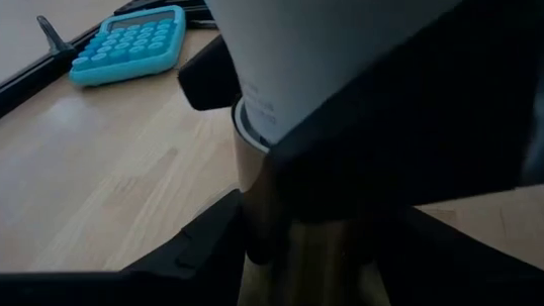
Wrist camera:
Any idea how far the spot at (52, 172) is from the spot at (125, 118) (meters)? 0.069 m
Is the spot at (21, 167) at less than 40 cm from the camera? Yes
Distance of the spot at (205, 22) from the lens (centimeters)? 41.3 cm
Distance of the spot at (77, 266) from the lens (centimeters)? 17.1 cm
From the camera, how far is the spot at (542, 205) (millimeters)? 154 mm
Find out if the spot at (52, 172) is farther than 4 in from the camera Yes
